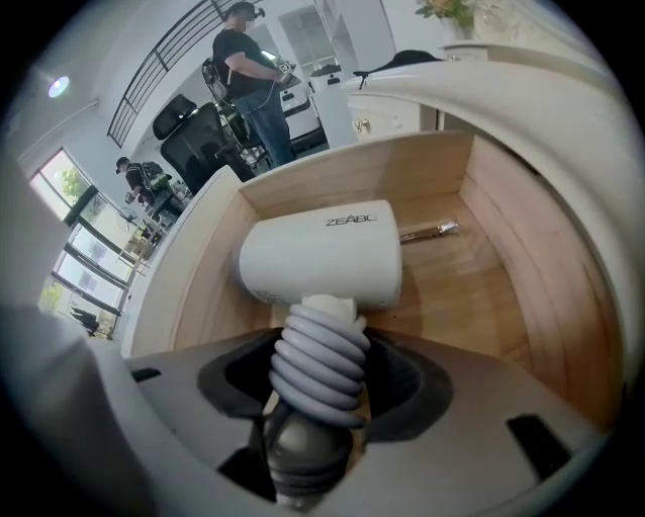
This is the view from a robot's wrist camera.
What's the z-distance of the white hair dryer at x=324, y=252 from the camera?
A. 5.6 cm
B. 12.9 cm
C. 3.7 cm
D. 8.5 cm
D

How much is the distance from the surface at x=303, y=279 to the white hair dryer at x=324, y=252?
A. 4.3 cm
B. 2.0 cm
B

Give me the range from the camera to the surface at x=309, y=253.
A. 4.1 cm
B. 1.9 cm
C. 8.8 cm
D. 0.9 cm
C

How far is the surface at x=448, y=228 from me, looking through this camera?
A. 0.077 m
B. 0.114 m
B

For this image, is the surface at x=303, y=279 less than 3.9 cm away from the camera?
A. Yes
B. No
B

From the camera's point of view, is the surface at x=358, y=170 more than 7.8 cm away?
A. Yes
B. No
A

